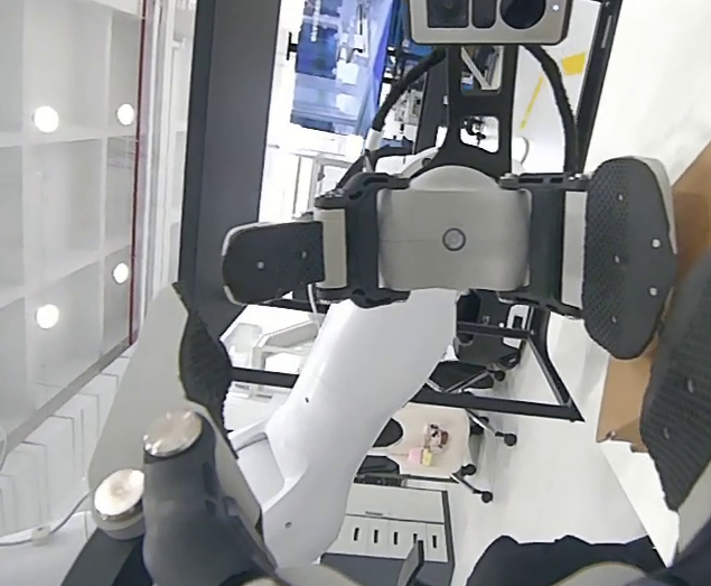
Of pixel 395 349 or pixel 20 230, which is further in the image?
pixel 20 230

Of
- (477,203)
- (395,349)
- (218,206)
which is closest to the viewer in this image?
(477,203)

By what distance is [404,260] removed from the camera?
20.4 cm

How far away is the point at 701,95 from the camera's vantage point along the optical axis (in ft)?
0.905

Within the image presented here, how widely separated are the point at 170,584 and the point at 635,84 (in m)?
0.412

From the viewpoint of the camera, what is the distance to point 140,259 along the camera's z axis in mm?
5217

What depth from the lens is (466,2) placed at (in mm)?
190

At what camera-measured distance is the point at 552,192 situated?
182mm

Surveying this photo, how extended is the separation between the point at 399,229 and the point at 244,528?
0.135 metres

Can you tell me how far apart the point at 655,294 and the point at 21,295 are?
16.012 ft

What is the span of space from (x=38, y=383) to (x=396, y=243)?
5.145 metres

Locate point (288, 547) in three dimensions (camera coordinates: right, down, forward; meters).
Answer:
(-0.048, 0.190, 0.447)

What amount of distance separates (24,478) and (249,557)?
4855 mm

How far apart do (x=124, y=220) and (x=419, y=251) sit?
5465 millimetres

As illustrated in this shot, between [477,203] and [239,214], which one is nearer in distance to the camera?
[477,203]

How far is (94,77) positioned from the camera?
451.2 cm

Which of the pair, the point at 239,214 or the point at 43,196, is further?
the point at 43,196

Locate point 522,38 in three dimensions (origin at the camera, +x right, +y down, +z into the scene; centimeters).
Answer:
(6.3, -9.8, 19.6)

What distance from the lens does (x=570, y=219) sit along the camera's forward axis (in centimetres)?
17.5

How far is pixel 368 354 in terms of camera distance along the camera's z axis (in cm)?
40.1

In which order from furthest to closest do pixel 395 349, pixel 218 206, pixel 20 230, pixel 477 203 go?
pixel 20 230 > pixel 218 206 > pixel 395 349 > pixel 477 203

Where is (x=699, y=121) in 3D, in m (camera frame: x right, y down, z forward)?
(0.199, -0.097, 0.276)

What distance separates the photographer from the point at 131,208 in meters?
5.263
